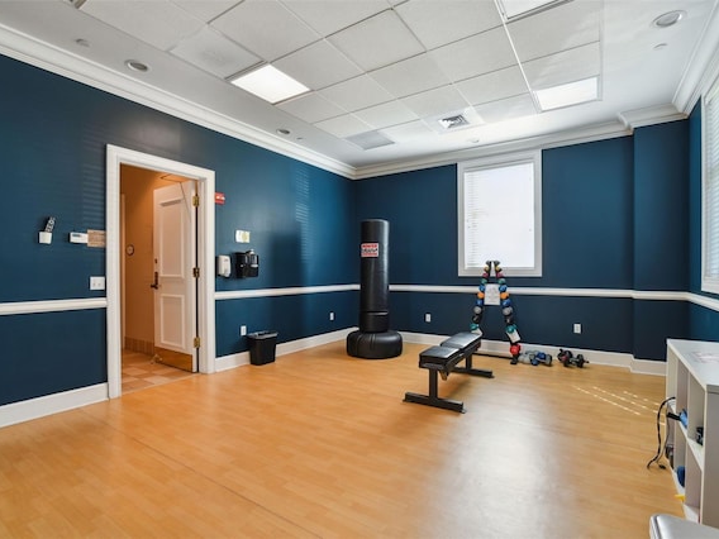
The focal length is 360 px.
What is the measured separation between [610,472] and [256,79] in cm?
417

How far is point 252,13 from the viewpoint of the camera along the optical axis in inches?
102

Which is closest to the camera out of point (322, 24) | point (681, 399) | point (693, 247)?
point (681, 399)

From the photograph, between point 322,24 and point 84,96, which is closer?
point 322,24

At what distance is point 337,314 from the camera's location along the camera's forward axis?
639 centimetres

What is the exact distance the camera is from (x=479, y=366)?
466 cm

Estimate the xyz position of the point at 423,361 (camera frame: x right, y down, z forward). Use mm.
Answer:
(573, 824, 3276)

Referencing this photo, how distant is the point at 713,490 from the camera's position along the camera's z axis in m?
1.45

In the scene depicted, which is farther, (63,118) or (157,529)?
(63,118)

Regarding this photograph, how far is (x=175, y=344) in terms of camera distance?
4.60 metres

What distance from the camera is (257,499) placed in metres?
1.93

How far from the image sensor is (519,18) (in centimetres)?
265

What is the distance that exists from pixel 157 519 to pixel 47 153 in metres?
3.02

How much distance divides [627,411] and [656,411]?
237 mm

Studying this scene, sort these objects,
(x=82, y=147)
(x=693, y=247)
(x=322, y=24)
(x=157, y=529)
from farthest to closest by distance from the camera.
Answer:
(x=693, y=247) → (x=82, y=147) → (x=322, y=24) → (x=157, y=529)

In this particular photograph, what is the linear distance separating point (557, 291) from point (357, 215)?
3.56m

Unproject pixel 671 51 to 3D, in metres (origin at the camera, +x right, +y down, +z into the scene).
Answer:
(2.60, -1.82, 3.06)

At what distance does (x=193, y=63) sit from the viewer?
3226 millimetres

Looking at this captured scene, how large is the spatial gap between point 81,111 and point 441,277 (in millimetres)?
4921

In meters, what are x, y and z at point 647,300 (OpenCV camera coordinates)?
(3.39, 0.37, 4.32)

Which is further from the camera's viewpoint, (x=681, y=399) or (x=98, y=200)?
(x=98, y=200)

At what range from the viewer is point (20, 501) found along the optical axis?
1908mm

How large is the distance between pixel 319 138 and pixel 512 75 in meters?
2.62
